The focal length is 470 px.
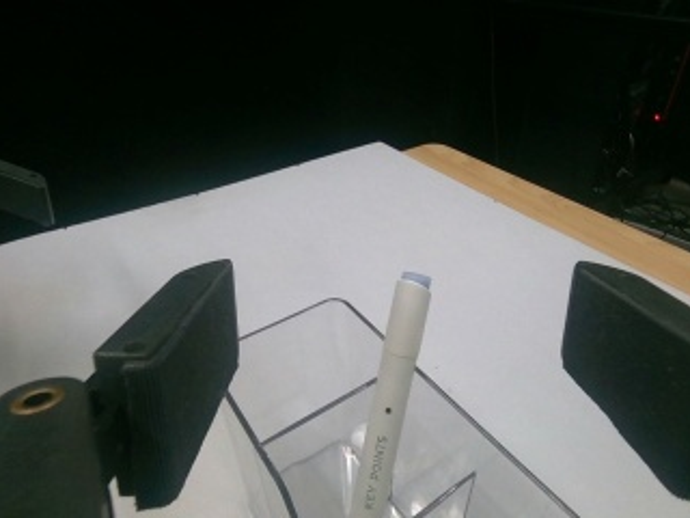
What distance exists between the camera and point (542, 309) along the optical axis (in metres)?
0.345

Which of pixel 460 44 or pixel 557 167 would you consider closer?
pixel 460 44

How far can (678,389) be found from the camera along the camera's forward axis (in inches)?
2.57

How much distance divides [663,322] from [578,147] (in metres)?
1.676

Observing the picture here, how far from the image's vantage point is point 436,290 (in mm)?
366

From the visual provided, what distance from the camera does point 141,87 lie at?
2.412 feet

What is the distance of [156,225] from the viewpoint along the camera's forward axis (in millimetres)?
453

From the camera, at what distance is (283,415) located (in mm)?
205

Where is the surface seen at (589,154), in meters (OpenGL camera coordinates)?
(0.803, 0.342, -1.522)

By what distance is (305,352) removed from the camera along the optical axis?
199 mm

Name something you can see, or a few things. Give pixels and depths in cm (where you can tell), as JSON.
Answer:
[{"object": "box", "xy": [292, 324], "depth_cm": 19.2}, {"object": "pen", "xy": [395, 378]}]

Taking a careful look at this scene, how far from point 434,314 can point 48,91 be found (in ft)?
2.114

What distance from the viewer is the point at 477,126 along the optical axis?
146.5cm

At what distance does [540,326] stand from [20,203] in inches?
12.84

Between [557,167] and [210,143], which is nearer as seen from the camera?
[210,143]

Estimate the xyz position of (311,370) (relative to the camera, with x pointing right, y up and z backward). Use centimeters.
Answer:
(-1.4, -4.8, -20.3)

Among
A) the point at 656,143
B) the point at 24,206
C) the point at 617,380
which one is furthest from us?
the point at 656,143

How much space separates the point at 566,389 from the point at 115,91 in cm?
73.0
